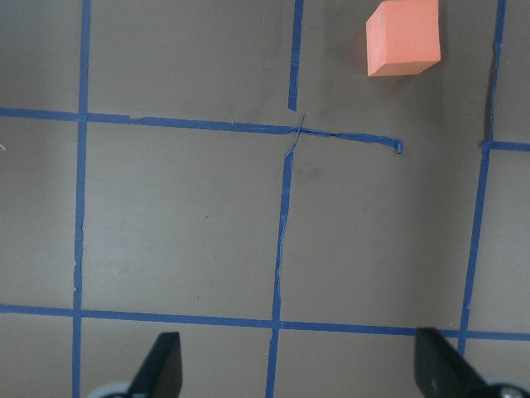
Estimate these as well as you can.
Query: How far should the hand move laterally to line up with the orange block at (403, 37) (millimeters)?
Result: About 125 mm right, I think.
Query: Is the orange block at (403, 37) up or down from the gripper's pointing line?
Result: Move the gripper up.
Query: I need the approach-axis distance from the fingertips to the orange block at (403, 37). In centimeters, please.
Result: Roughly 25.5 cm.
